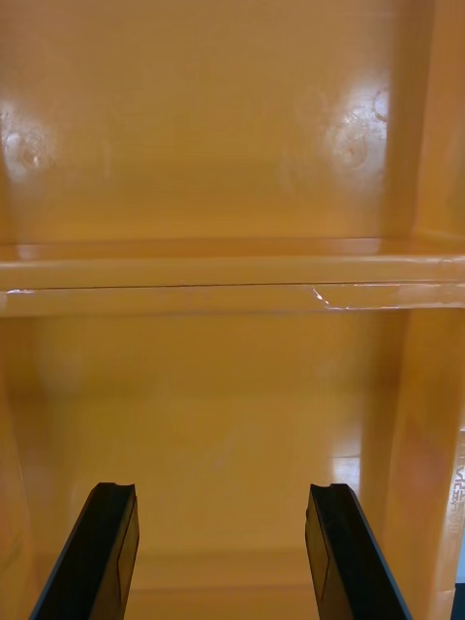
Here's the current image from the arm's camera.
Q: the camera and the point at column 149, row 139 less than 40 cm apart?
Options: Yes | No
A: Yes
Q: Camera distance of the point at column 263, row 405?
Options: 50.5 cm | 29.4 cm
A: 29.4 cm
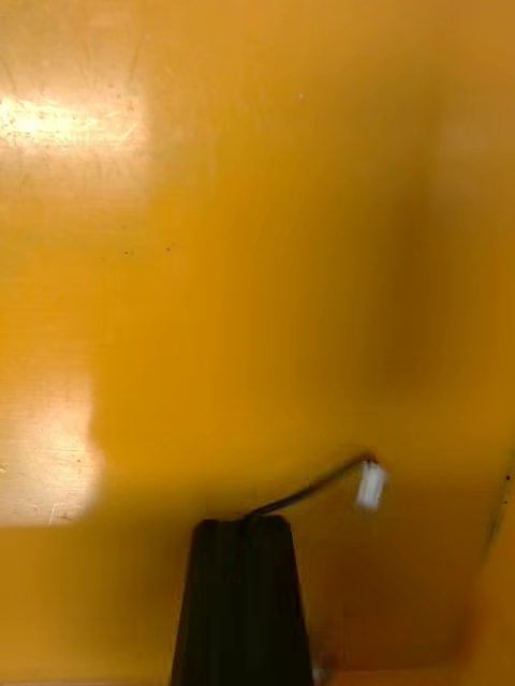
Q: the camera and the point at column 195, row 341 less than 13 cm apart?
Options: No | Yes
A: Yes
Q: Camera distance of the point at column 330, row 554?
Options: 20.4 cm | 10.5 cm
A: 10.5 cm
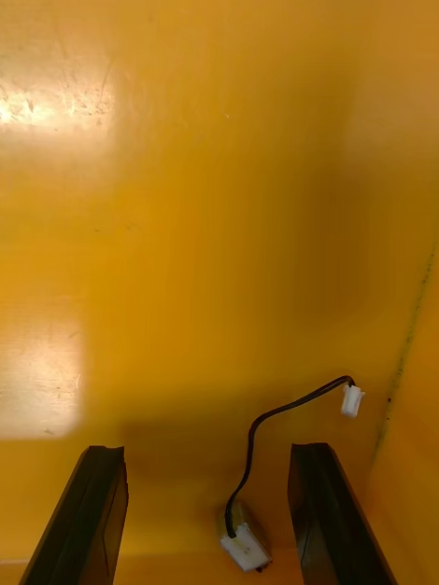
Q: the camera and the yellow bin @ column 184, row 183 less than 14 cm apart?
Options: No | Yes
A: Yes
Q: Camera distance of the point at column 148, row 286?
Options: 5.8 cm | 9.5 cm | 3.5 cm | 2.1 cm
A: 9.5 cm
